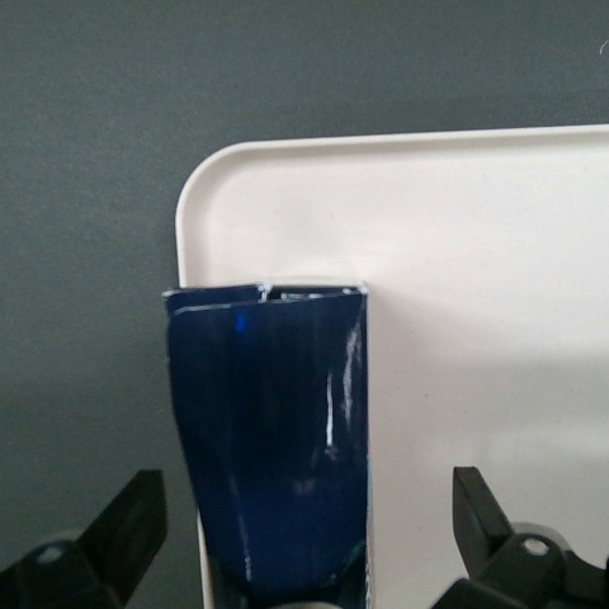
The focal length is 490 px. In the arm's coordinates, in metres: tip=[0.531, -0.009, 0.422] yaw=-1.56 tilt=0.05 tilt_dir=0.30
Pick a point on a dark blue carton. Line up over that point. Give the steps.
Dark blue carton: at (268, 419)
Where the gripper would land: (304, 468)
Error right in the picture ≈ -0.010 m
Error up in the picture ≈ 0.020 m
Picture right, in the arm's axes = (cos(yaw), sin(yaw)) = (cos(-1.56), sin(-1.56)) = (0.011, -1.000)
Picture up, in the arm's axes = (-sin(yaw), cos(yaw)) = (1.000, 0.011)
Move = error right × picture right + error up × picture up = -0.010 × (0.011, -1.000) + 0.020 × (1.000, 0.011) = (0.020, 0.010) m
Target = tip + move = (0.531, -0.009) + (0.020, 0.010) = (0.551, 0.001) m
Length of the move = √(0.020² + 0.010²) = 0.022 m
Lined up to begin with (within 0.02 m)? 0.022 ≥ 0.02, so no
